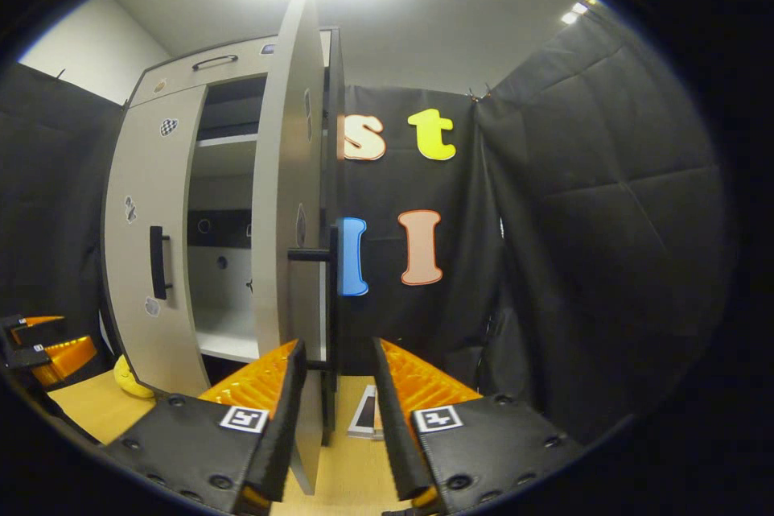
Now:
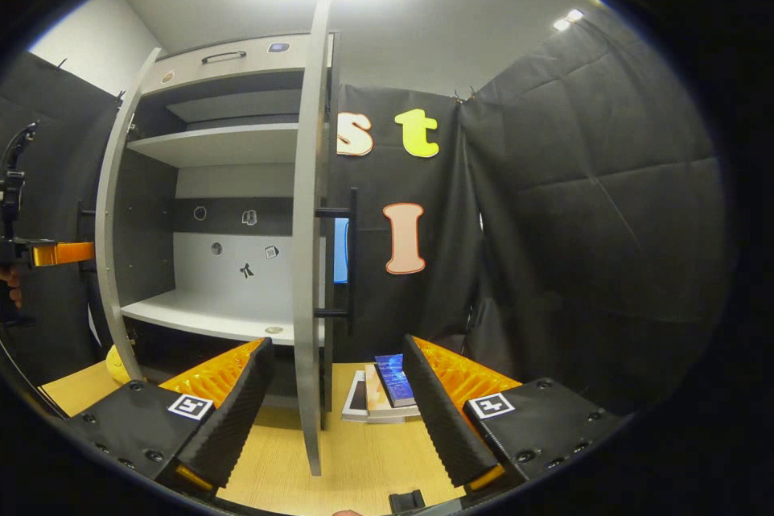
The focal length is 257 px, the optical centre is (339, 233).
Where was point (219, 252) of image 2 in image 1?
[224, 266]
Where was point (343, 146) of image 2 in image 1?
[353, 151]
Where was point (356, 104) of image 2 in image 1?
[367, 105]
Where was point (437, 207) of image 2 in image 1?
[455, 213]
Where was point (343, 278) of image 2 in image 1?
[355, 291]
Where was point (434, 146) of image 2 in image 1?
[451, 148]
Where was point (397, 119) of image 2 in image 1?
[411, 120]
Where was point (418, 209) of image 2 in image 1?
[435, 216]
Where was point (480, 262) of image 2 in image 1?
[500, 272]
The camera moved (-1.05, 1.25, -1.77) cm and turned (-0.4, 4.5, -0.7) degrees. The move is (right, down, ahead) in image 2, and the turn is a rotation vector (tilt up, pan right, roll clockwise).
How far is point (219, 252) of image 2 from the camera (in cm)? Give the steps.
Match in image 1: (224, 266)
Lens distortion: too large to triangulate
Depth by eye ≈ 26.9 cm
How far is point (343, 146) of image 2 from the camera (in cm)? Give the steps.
Match in image 1: (353, 151)
Lens distortion: too large to triangulate
Depth by eye ≈ 38.3 cm
